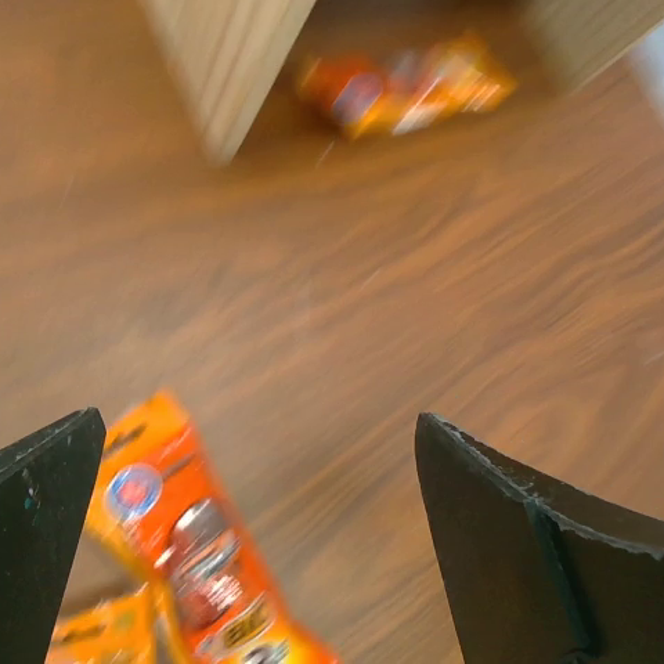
[INFO] fingertips to the orange snack packet at (114, 632) (inches): 6.9
[INFO] the orange BIC packet at (403, 96) lateral side relative to the gripper: right
[INFO] the orange BIC packet at (403, 96) ahead of fingertips along the approach axis (inches): 12.5
